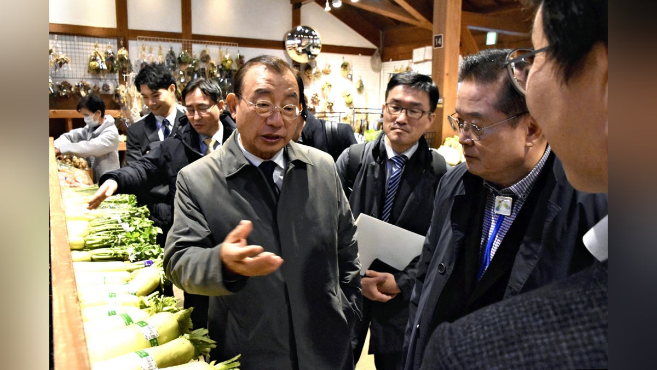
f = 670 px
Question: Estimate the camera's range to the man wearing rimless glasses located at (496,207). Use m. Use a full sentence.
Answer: The man wearing rimless glasses located at (496,207) sits 1.194 m from the camera.

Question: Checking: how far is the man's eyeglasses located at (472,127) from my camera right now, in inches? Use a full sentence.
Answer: Measured from the camera, the man's eyeglasses located at (472,127) is 44.3 in away.

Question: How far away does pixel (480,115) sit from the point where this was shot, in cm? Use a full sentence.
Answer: The estimated depth of pixel (480,115) from the camera is 112.5 cm.

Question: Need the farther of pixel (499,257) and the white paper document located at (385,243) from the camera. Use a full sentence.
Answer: Of the two, pixel (499,257) and the white paper document located at (385,243), the farther is the white paper document located at (385,243).

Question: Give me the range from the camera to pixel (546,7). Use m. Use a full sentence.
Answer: Seen from the camera, pixel (546,7) lies at a depth of 0.876 m.

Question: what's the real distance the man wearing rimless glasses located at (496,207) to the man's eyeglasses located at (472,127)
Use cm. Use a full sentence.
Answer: distance from the man wearing rimless glasses located at (496,207) to the man's eyeglasses located at (472,127) is roughly 16.3 cm

